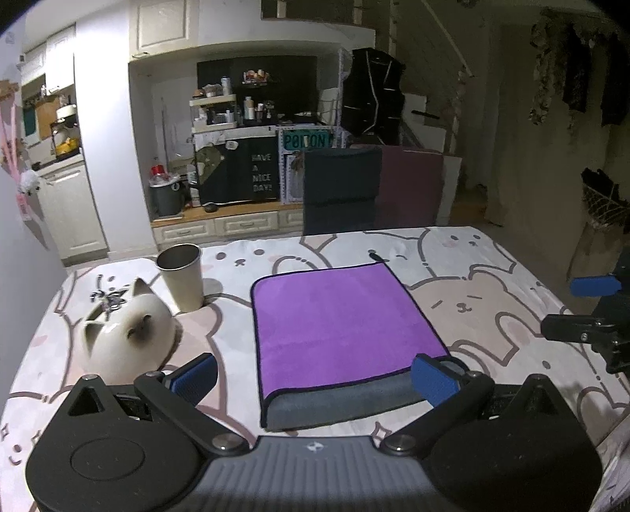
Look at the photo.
(1) Depth reading at point (466, 135), in metres?
Solution: Approximately 2.43 meters.
(2) Distance from point (466, 144) to point (144, 167), in metres?
Solution: Roughly 2.98 meters in a straight line.
(3) Point (519, 198) vs point (144, 167): how much deeper into the scene is the first, in metres?
Solution: Close to 0.51 meters.
(4) When you look at this picture and think about how far things are from the camera, which would you say is nearer, point (448, 314) or point (466, 144)?
Solution: Point (448, 314) is nearer.
